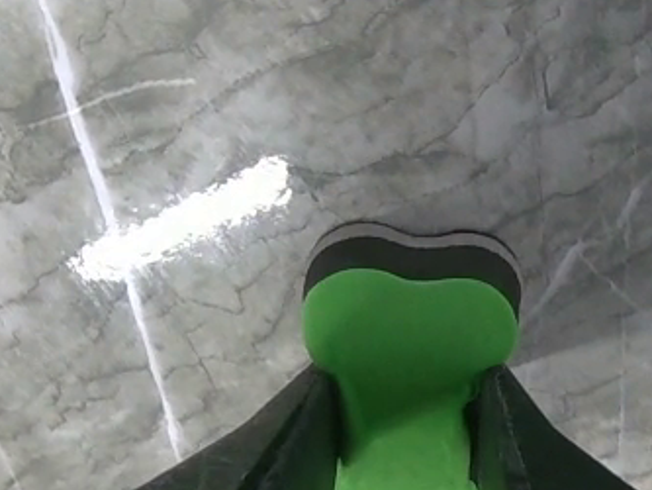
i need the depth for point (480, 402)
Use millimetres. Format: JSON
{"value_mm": 121}
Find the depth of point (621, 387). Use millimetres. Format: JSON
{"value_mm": 150}
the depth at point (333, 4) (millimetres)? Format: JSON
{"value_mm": 120}
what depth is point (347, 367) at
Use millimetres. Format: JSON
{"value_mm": 130}
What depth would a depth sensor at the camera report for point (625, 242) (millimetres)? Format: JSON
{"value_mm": 133}
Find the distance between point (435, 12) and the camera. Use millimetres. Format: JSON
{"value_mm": 118}
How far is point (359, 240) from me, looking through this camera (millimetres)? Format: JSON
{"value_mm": 134}
